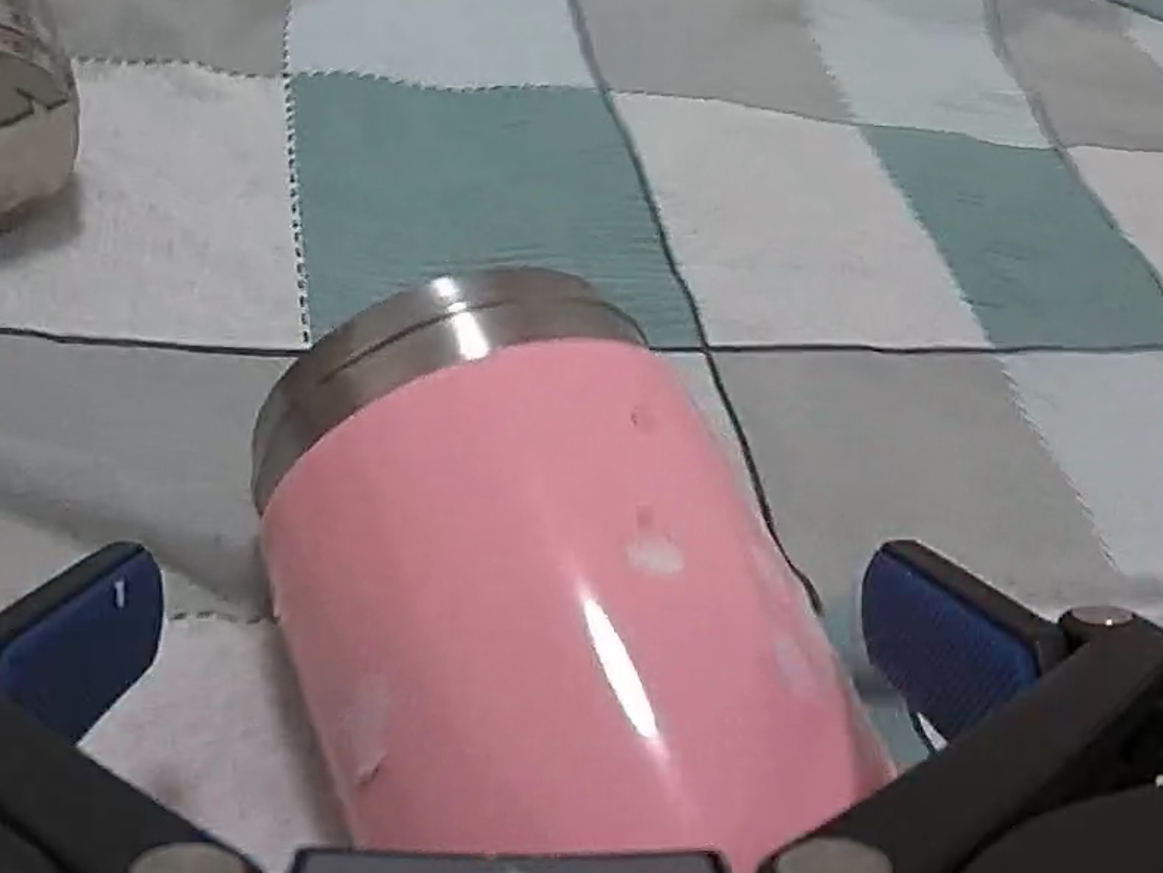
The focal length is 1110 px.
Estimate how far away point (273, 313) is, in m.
0.267
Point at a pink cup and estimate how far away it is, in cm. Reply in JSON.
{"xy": [548, 624], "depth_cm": 14.5}
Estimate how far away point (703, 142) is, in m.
0.356
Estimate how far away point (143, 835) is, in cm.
6.4
